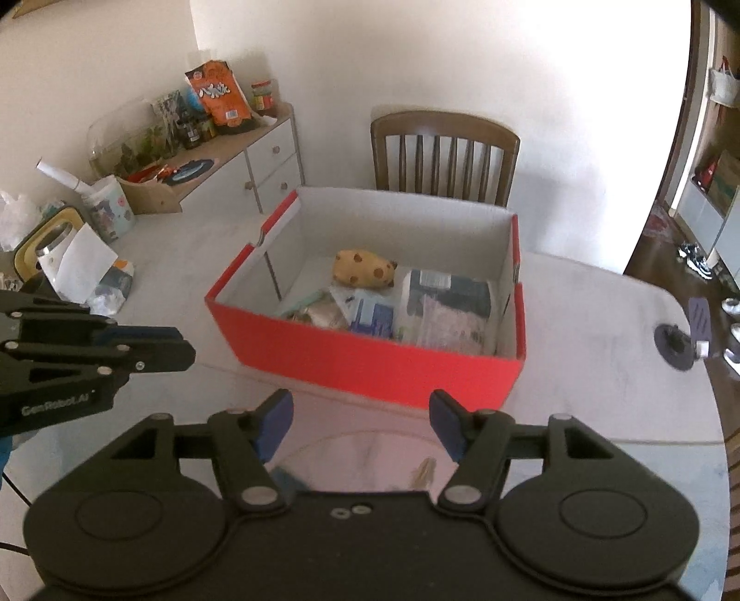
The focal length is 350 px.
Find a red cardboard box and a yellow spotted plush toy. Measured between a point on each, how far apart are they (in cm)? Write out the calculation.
Red cardboard box: pixel (415, 230), depth ≈ 41.8 cm
Yellow spotted plush toy: pixel (355, 268), depth ≈ 40.8 cm
Gap in the image plane ≈ 8.9 cm
Depth gap = 41.8 - 40.8 = 1.0 cm
Total distance = √(gap in the image plane² + depth gap²) = √(8.9² + 1.0²) = 9.0 cm
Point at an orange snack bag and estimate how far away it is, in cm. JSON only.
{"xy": [217, 88], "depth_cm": 78.3}
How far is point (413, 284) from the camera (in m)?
0.343
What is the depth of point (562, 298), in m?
0.411
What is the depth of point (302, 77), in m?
0.919
